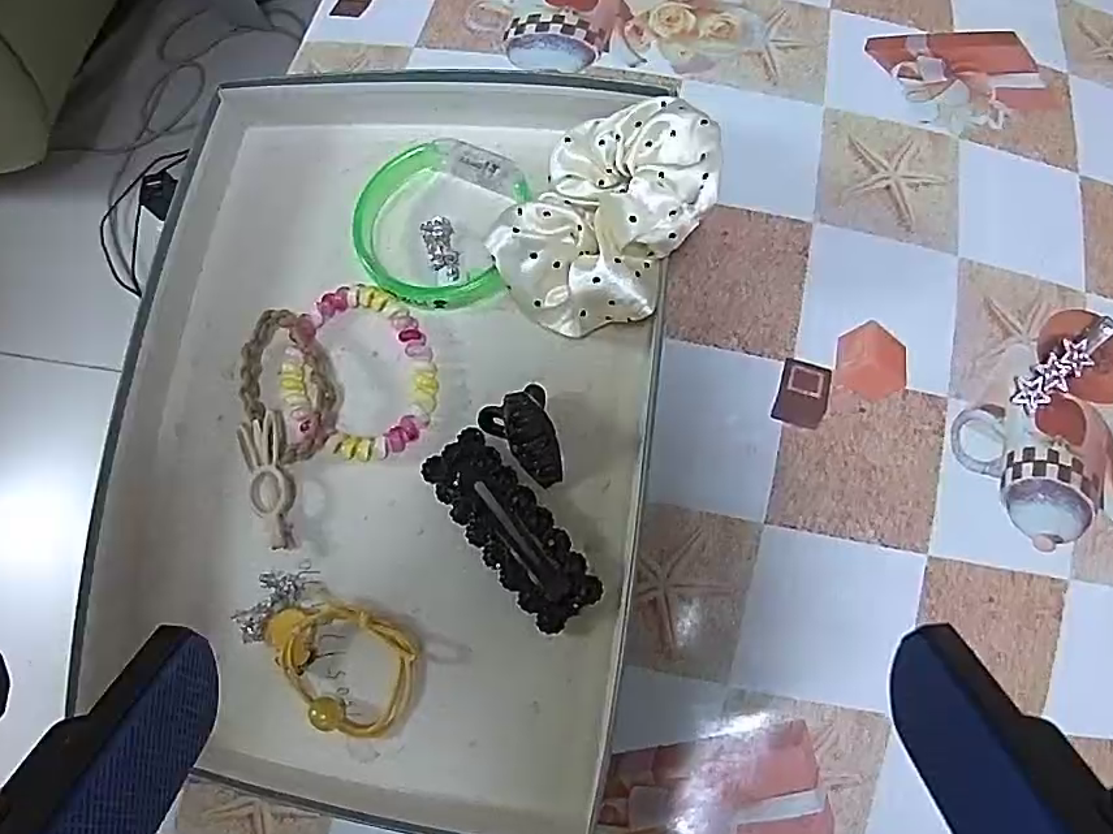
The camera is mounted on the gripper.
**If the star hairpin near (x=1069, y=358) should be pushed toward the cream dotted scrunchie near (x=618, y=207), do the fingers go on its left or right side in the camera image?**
right

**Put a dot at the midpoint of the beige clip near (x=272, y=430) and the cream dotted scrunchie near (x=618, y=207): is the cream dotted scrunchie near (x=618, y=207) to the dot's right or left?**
right

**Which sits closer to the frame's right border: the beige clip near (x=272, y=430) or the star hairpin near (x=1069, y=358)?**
the star hairpin

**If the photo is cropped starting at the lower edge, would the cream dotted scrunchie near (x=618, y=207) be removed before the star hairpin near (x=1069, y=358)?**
no

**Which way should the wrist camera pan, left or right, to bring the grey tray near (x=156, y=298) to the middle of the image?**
left

